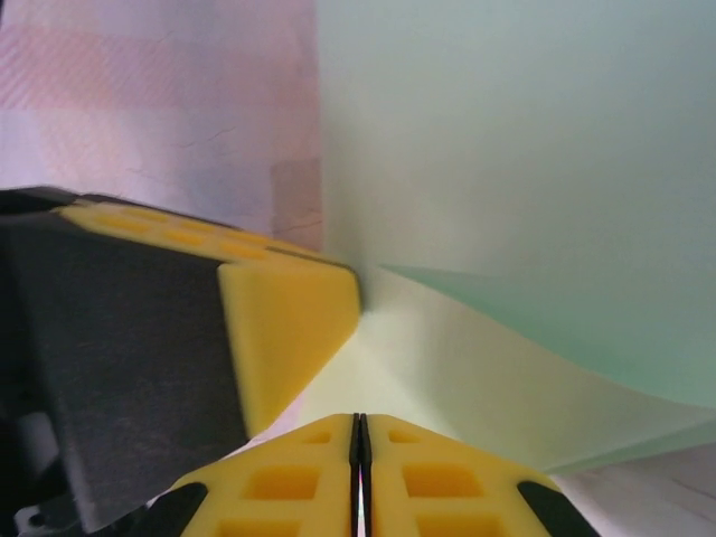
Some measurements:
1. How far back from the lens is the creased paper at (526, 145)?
It's roughly 2.9 inches from the lens.
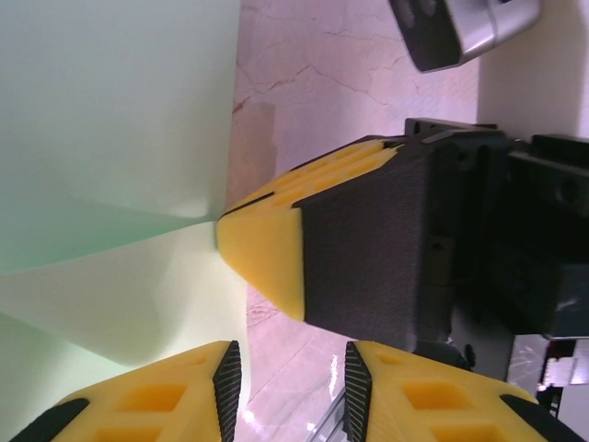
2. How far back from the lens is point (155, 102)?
It's roughly 4.0 inches from the lens.
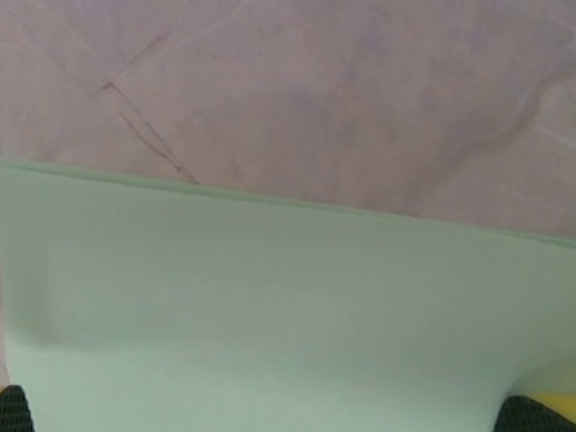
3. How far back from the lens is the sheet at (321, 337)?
It's roughly 3.7 inches from the lens.
